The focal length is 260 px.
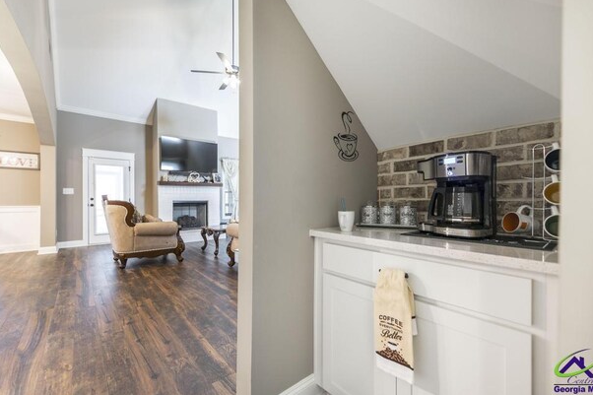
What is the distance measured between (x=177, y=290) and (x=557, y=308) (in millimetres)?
3024

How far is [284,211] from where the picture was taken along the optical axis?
1.26 meters

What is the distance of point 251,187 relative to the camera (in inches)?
45.4

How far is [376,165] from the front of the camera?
180 cm

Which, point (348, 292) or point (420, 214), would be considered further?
point (420, 214)

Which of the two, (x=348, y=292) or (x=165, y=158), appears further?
(x=165, y=158)

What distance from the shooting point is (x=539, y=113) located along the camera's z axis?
1.14 metres

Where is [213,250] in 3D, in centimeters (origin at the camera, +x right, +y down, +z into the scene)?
(-160, 103, 497)

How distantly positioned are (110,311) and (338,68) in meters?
2.72

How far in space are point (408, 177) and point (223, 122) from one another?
6.04 meters

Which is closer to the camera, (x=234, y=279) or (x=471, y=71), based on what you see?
(x=471, y=71)

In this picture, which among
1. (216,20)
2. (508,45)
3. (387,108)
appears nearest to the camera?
(508,45)

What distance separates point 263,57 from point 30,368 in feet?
7.26

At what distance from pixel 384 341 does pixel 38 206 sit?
666 cm

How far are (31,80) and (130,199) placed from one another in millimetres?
3473

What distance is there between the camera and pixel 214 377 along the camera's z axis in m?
1.48

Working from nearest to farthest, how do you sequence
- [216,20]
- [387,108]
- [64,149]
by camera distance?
[387,108] < [216,20] < [64,149]

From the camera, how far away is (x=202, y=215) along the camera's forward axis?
242 inches

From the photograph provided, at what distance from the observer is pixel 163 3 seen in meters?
3.58

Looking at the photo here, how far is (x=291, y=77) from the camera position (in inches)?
51.5

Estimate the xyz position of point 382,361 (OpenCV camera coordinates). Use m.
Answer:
(0.34, 0.65, 1.02)

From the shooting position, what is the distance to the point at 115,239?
12.1ft

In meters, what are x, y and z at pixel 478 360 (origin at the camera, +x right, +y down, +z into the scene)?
(0.58, 0.52, 0.81)
